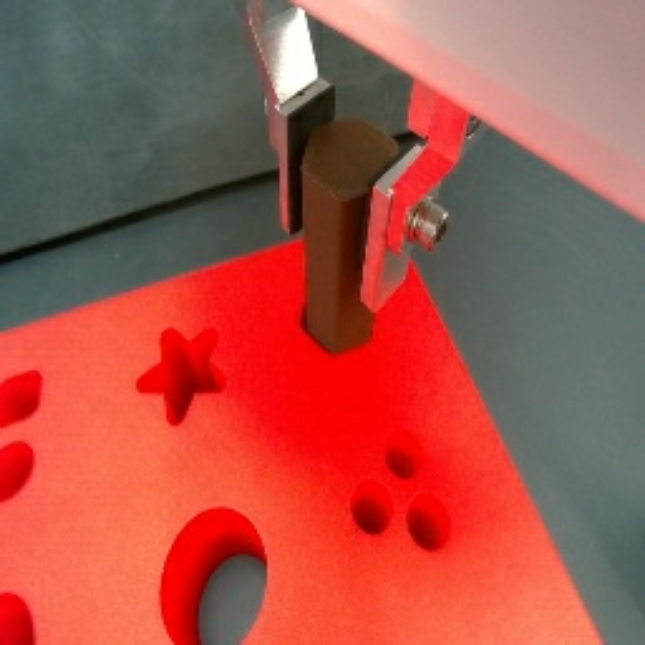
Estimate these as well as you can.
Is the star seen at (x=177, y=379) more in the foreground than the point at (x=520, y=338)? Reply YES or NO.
YES.
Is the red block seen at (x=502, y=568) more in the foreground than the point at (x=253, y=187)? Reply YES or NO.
YES.
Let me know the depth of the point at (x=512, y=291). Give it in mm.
253 millimeters.
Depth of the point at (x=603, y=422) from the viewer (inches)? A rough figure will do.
8 inches.
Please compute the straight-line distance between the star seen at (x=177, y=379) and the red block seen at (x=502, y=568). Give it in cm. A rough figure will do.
15 centimeters.
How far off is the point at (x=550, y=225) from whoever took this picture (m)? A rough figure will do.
0.28 meters.
